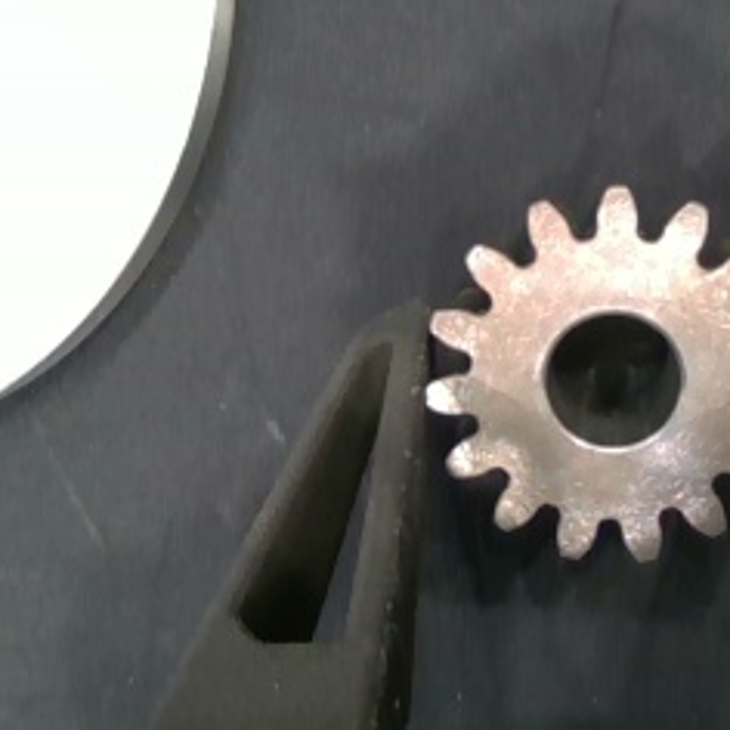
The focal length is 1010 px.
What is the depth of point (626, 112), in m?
0.127
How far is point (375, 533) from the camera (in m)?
0.086
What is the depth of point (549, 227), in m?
0.114
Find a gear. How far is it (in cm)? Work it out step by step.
Location: (617, 286)
Endpoints: (610, 516), (623, 189)
Size in the image = √((623 - 610)² + (516 - 189)²) = 327 px
Physical size ≈ 3.8 cm
Depth = focal length × physical size / size in the image = 1010 × 3.8 / 327 = 11.7 cm
